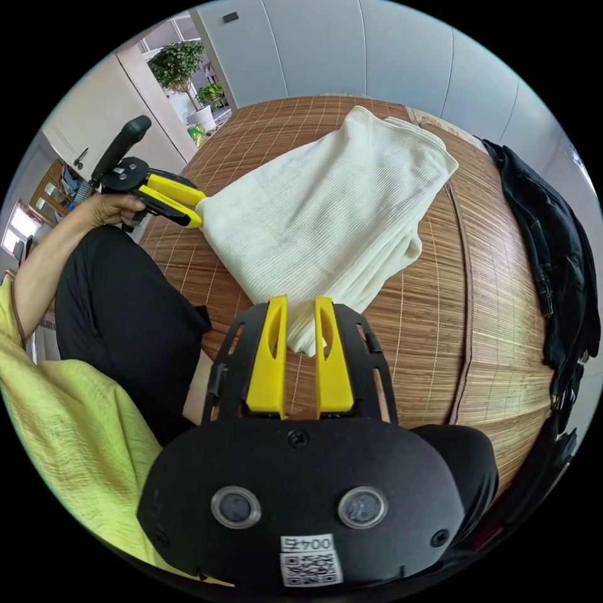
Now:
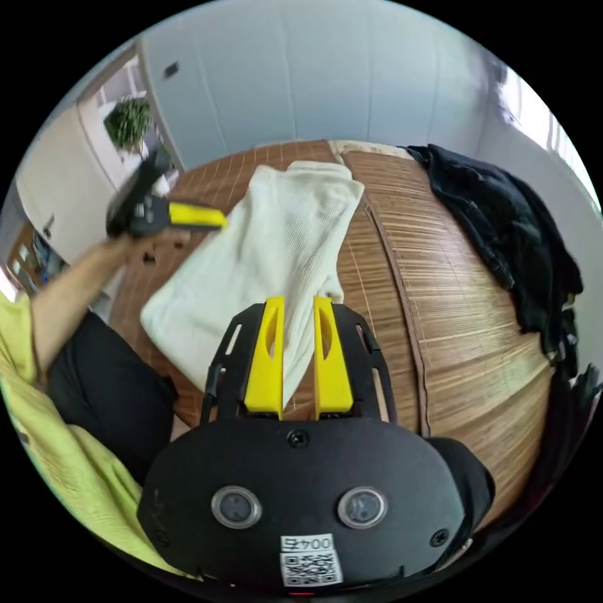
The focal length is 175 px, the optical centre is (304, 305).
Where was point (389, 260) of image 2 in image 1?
[463, 243]
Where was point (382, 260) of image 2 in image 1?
[456, 240]
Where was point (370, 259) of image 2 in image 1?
[446, 236]
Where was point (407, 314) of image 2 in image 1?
[470, 301]
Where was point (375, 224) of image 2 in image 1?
[454, 203]
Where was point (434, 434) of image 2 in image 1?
[459, 424]
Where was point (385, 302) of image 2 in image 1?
[452, 282]
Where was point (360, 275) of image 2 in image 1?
[435, 247]
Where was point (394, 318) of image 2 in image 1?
[457, 301]
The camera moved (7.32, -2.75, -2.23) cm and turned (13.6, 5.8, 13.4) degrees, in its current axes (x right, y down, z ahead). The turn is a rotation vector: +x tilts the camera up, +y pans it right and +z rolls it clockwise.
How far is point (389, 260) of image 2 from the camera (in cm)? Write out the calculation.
In image 1: (463, 243)
Lens distortion: too large to triangulate
Depth ≈ 30.8 cm
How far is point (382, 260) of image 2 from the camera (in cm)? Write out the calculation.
In image 1: (456, 240)
Lens distortion: too large to triangulate
Depth ≈ 31.0 cm
